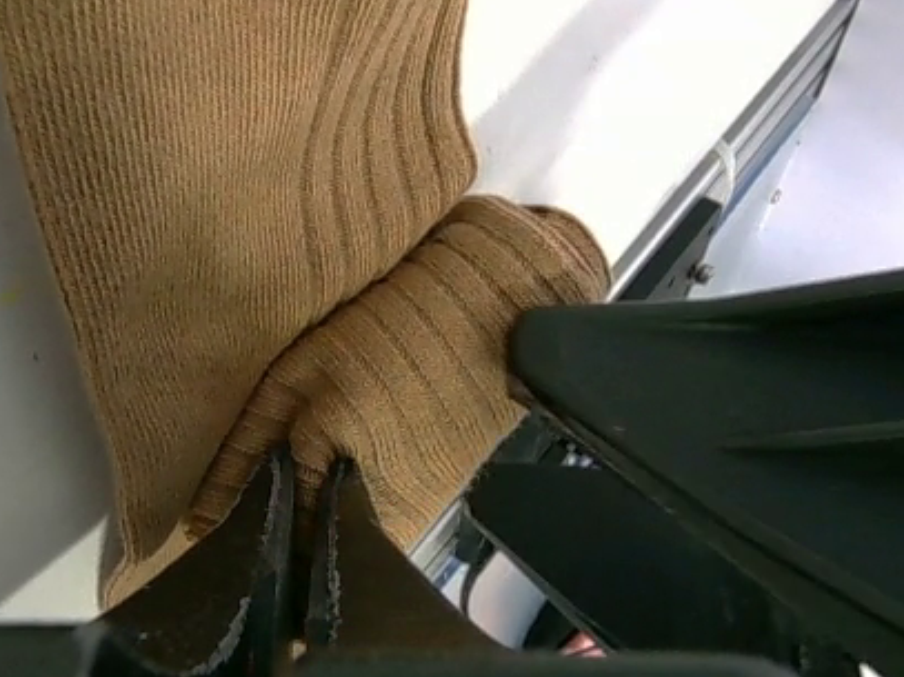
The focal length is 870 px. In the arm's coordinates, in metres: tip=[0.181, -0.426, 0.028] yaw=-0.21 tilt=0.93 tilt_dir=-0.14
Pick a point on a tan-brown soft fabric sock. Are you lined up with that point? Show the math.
Tan-brown soft fabric sock: at (227, 7)
Where the gripper would land if lowered straight down: (234, 421)
Gap right in the image ≈ 0.000 m
Gap up in the image ≈ 0.079 m
Image right, in the arm's axes = (cos(yaw), sin(yaw)) = (cos(-0.21), sin(-0.21)) = (0.978, -0.208)
Image up, in the arm's axes = (-sin(yaw), cos(yaw)) = (0.208, 0.978)
Move = gap right × image right + gap up × image up = 0.000 × (0.978, -0.208) + 0.079 × (0.208, 0.978) = (0.016, 0.077) m
Goal = tip + move = (0.181, -0.426) + (0.016, 0.077) = (0.197, -0.349) m
Distance to move = √(0.016² + 0.077²) = 0.079 m
Lined up (within 0.02 m)? 0.079 ≥ 0.02, so no
